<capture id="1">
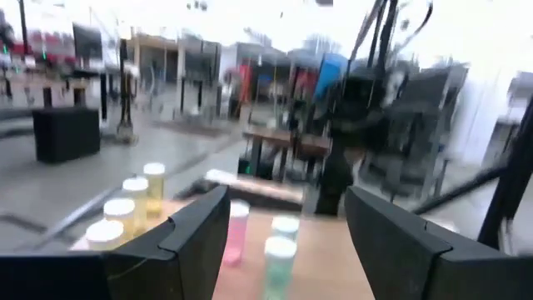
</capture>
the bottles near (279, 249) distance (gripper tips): 127 millimetres
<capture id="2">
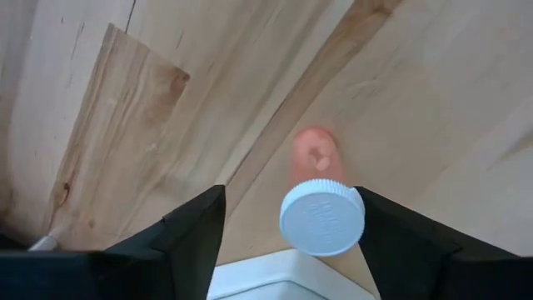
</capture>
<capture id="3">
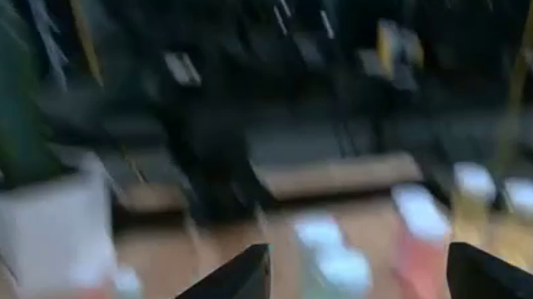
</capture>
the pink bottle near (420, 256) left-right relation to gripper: Right
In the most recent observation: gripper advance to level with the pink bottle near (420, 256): 141 millimetres
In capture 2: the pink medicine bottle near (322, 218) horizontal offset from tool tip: Right by 6 millimetres
